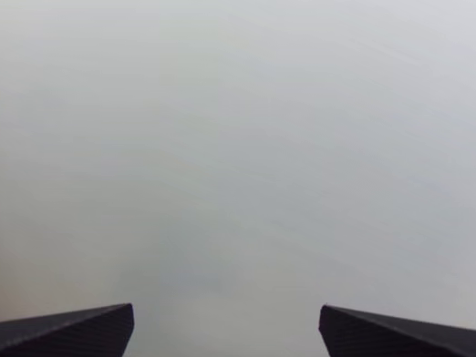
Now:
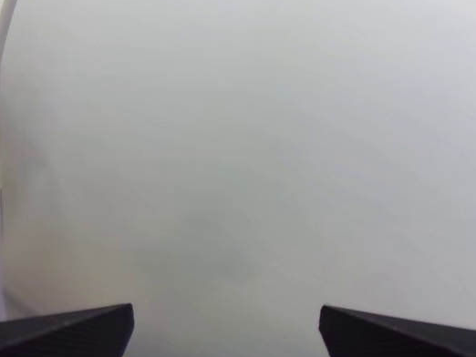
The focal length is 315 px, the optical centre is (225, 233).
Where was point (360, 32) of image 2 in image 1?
[266, 48]
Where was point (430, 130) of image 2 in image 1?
[348, 144]
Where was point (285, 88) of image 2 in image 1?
[191, 116]
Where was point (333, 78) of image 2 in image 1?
[238, 101]
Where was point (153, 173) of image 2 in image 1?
[77, 206]
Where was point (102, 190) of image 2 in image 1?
[36, 224]
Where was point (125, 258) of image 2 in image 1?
[62, 287]
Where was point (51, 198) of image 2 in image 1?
out of view
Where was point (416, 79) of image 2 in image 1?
[329, 92]
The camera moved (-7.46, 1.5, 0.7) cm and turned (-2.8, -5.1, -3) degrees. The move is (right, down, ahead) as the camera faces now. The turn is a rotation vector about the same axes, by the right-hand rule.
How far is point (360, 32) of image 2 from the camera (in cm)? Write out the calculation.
Same point in image 1: (266, 48)
Lens distortion: too large to triangulate
Depth by eye ≈ 29.3 cm
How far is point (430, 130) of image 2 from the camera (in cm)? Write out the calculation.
Same point in image 1: (348, 144)
Lens distortion: too large to triangulate
Depth by eye ≈ 31.4 cm
